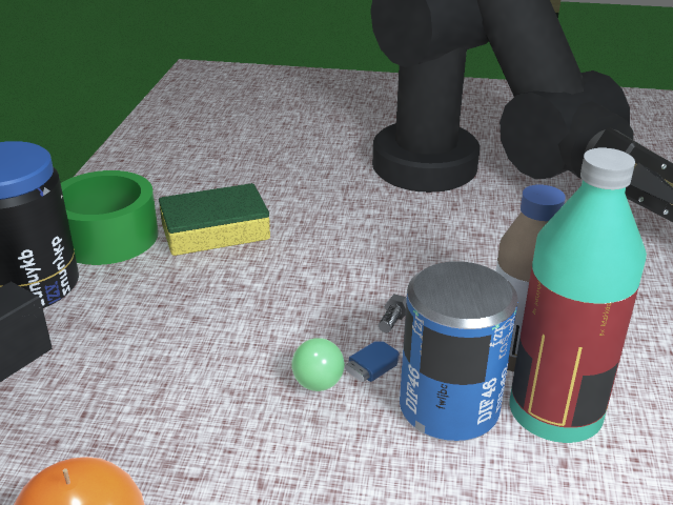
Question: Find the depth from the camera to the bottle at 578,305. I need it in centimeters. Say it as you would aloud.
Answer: fifty-two centimetres

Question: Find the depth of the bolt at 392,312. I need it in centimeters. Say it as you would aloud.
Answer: sixty-eight centimetres

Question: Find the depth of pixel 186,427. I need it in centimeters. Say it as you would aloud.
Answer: fifty-nine centimetres

